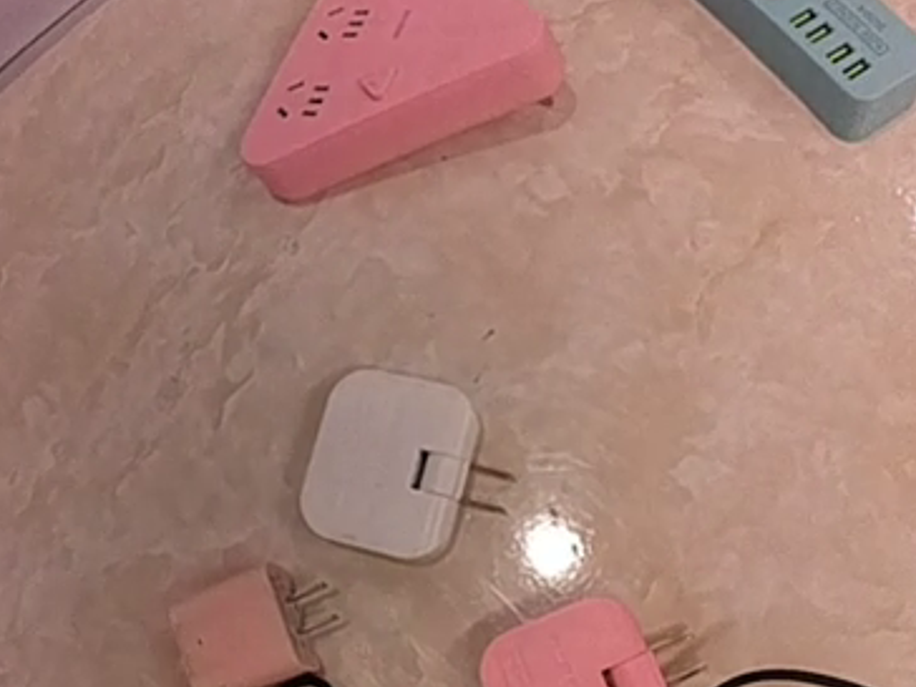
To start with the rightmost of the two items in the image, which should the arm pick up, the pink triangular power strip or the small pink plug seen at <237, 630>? The pink triangular power strip
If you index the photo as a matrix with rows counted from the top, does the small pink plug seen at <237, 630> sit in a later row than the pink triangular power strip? Yes
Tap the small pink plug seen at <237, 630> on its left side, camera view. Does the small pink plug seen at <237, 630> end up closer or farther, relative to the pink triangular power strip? Closer
